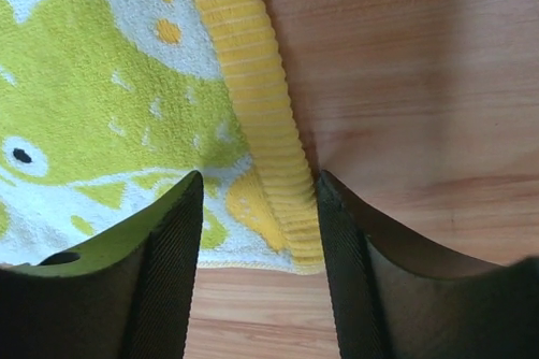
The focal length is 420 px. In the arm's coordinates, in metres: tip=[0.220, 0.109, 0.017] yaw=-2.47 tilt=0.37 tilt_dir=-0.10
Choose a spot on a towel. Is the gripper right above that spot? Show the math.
Towel: pixel (86, 65)
Going straight down, the gripper lands at: (260, 182)
Gap right in the picture ≈ -0.061 m
Gap up in the picture ≈ 0.039 m
Picture right, in the arm's axes = (cos(yaw), sin(yaw)) = (cos(-2.47), sin(-2.47)) = (-0.783, -0.622)
Picture up, in the arm's axes = (-sin(yaw), cos(yaw)) = (0.622, -0.783)
Move = gap right * picture right + gap up * picture up = -0.061 * (-0.783, -0.622) + 0.039 * (0.622, -0.783) = (0.072, 0.007) m
Goal = tip + move = (0.220, 0.109) + (0.072, 0.007) = (0.292, 0.116) m
Distance to move = sqrt(0.072^2 + 0.007^2) = 0.072 m
Lined up (within 0.02 m)? 0.072 >= 0.02, so no
